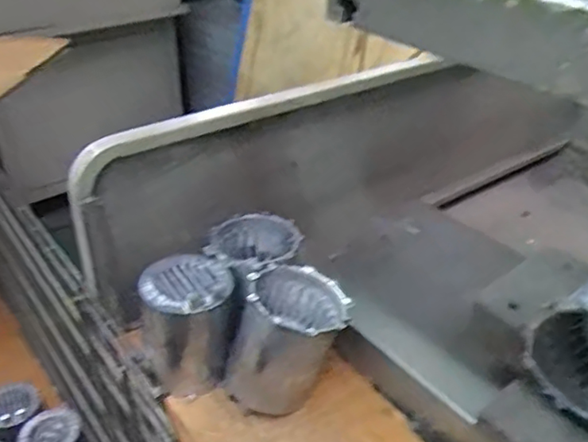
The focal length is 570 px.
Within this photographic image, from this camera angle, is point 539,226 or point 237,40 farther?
point 237,40

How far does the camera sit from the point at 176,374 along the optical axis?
56.5 cm

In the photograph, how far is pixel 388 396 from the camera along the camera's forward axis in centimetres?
58.9

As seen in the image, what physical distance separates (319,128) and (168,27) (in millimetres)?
1587

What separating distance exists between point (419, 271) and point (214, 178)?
0.960 ft

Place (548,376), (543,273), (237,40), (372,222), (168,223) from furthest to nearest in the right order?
(237,40) → (372,222) → (168,223) → (543,273) → (548,376)

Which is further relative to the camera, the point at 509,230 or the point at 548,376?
the point at 509,230

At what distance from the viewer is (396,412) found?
0.562 m

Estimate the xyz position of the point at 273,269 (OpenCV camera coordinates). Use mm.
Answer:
(-20, 49, 564)

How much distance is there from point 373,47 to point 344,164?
37.53 inches

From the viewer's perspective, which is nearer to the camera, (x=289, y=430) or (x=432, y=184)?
(x=289, y=430)

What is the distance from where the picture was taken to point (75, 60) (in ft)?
6.441

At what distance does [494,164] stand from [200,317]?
2.221 ft

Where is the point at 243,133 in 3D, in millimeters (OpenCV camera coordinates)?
(-56, -96, 628)

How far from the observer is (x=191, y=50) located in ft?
7.297

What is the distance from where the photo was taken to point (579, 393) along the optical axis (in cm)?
44.2

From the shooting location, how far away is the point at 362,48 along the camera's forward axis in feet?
5.336

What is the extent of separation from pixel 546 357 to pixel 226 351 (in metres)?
0.291

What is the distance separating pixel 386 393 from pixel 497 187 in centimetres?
62.6

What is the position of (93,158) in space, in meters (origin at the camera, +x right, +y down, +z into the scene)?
(-0.186, -0.058, 0.526)

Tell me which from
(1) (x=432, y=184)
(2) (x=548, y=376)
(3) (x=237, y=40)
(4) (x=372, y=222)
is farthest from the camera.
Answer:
(3) (x=237, y=40)

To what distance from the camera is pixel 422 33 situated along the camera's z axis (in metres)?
0.313

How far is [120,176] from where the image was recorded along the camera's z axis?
552 mm
